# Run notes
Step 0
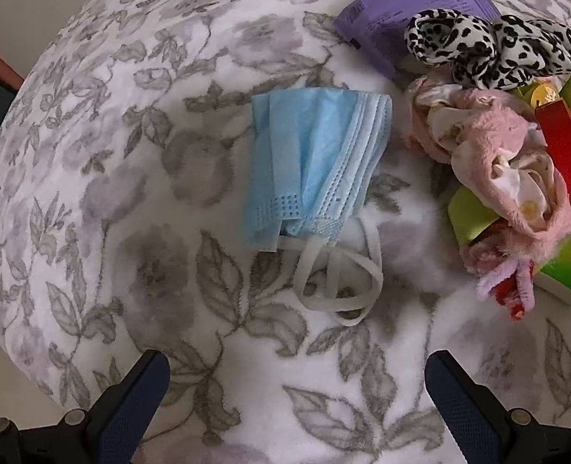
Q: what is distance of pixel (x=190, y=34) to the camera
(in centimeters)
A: Around 22.0 centimetres.
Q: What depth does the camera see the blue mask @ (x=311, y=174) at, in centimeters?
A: About 13.4 centimetres from the camera.
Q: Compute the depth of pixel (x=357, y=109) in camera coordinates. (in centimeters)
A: Estimated at 14.2 centimetres.
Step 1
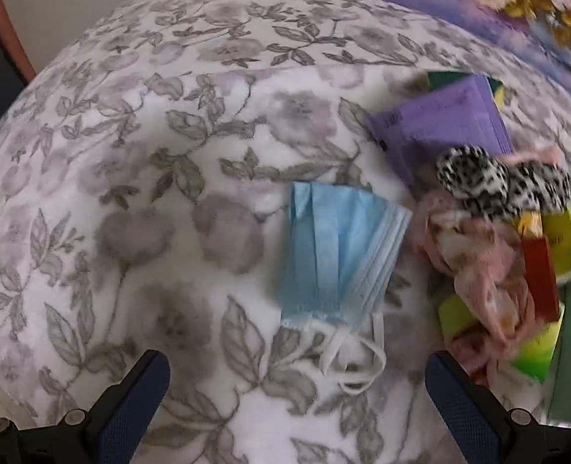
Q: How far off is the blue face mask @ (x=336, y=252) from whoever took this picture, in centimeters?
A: Maybe 16.1 centimetres.
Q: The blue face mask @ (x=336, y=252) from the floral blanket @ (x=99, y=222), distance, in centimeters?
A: About 18.3 centimetres apart.
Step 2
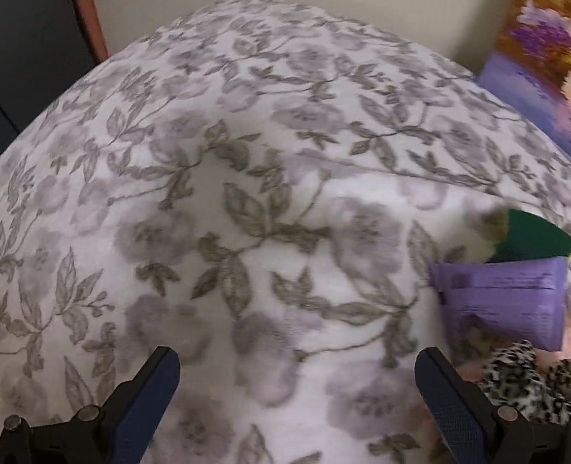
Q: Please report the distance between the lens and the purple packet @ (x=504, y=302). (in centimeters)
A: 15.3 centimetres from the camera.
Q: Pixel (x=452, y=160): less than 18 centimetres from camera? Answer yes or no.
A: no
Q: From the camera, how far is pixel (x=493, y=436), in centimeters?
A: The depth is 5.2 centimetres.
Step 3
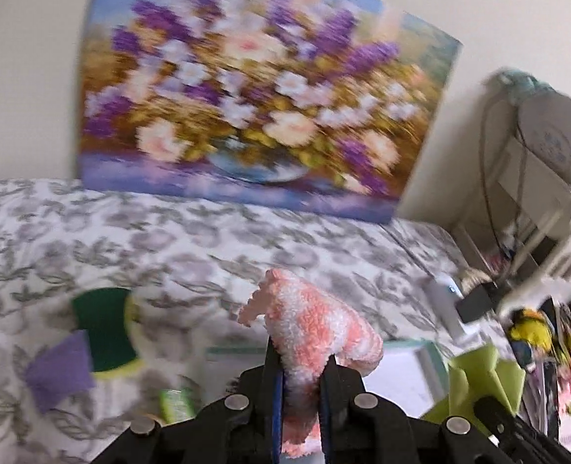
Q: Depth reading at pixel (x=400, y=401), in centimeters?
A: The camera is 30.6 centimetres from pixel (x=400, y=401).
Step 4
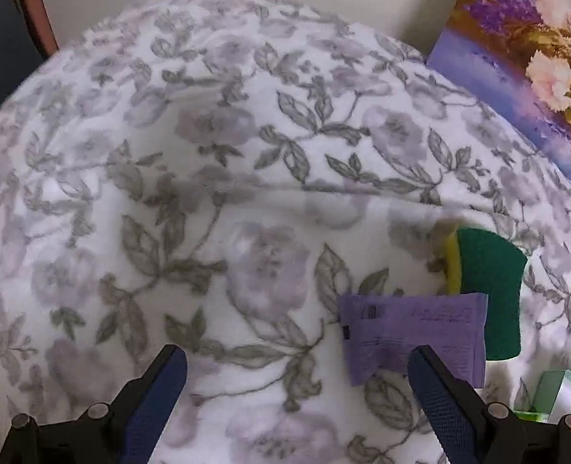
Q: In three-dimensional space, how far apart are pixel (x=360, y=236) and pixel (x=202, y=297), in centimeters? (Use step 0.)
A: Best guess: 9.0 centimetres.
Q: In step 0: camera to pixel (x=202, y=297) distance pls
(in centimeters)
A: Around 15.9 centimetres.
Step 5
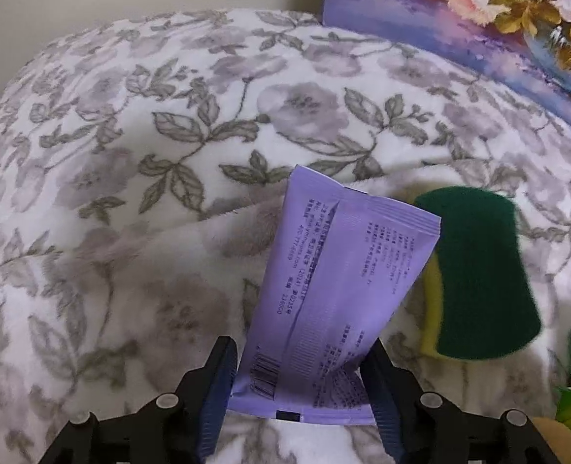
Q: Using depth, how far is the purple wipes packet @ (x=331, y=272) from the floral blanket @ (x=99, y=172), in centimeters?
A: About 19.7 centimetres, straight-line.
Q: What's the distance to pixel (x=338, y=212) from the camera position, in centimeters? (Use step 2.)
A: The depth is 23.7 centimetres.
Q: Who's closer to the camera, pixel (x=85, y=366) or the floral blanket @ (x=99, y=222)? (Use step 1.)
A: Pixel (x=85, y=366) is closest.
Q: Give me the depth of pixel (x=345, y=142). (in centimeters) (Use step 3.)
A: About 48.5 centimetres from the camera.
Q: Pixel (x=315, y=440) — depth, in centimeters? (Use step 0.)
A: Somewhere near 12.6 centimetres.
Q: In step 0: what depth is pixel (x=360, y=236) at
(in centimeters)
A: Looks like 14.9 centimetres.
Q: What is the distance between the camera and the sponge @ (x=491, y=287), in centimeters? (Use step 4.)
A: The depth is 18.3 centimetres.
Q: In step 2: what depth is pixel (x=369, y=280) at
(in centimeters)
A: Close to 21.1 centimetres.
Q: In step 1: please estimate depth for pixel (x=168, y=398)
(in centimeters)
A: Approximately 15.7 centimetres.
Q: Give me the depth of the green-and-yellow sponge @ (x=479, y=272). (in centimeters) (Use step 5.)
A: It's roughly 13.5 centimetres from the lens.
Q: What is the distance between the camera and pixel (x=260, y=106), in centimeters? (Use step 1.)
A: About 25.1 centimetres.
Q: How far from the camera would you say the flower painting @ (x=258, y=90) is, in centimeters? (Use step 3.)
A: The flower painting @ (x=258, y=90) sits about 42.1 centimetres away.
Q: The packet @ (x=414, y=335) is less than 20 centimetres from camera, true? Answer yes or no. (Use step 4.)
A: yes
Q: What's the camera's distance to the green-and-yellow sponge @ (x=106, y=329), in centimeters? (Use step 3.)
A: Estimated at 26.1 centimetres.
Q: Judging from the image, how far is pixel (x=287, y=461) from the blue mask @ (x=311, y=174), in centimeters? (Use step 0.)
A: Close to 14.6 centimetres.
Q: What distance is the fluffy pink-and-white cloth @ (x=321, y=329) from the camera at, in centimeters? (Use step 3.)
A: Somewhere near 10.3 centimetres.
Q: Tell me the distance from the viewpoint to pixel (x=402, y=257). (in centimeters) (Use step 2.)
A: Roughly 22.0 centimetres from the viewpoint.
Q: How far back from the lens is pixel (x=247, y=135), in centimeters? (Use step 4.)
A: About 25.6 centimetres from the camera.
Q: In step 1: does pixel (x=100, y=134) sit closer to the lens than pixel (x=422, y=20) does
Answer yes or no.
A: yes
